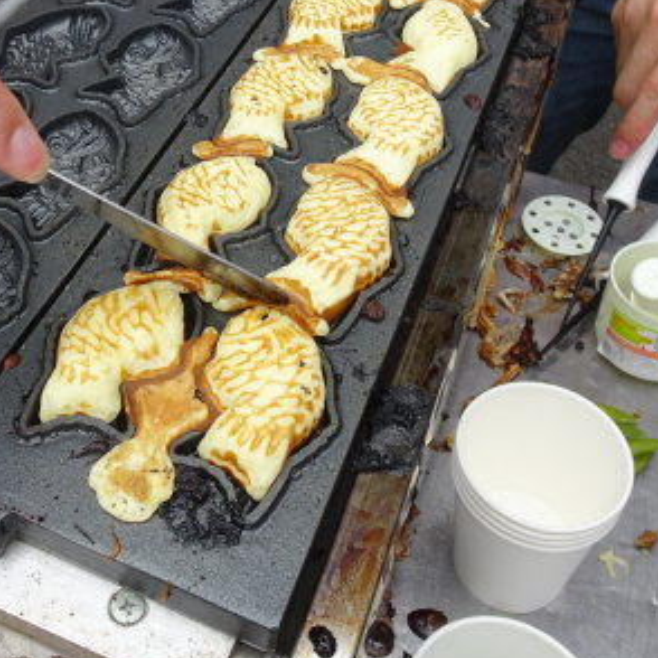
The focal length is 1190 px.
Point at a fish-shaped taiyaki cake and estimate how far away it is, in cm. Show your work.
Location: (260, 397)
Edges: (249, 495), (276, 312)
Size in pixels = √((276 − 249)² + (495 − 312)²) = 185 px
True size ≈ 7.5 cm
Depth = focal length × true size ÷ size in pixels = 1190 × 7.5 ÷ 185 = 48.2 cm
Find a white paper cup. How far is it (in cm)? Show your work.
Location: (533, 491)
Edges: (502, 609), (560, 388)
Size in pixels = √((560 − 502)² + (609 − 388)²) = 228 px
True size ≈ 10.1 cm
Depth = focal length × true size ÷ size in pixels = 1190 × 10.1 ÷ 228 = 52.7 cm
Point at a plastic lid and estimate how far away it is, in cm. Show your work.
Location: (562, 224)
Edges: (522, 215), (598, 233)
Size in pixels = √((598 − 522)² + (233 − 215)²) = 78 px
True size ≈ 4.5 cm
Depth = focal length × true size ÷ size in pixels = 1190 × 4.5 ÷ 78 = 68.7 cm
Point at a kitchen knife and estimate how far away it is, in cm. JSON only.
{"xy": [146, 229], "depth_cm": 49.4}
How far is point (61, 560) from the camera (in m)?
0.453
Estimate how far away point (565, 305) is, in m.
0.655
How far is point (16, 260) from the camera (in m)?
0.540
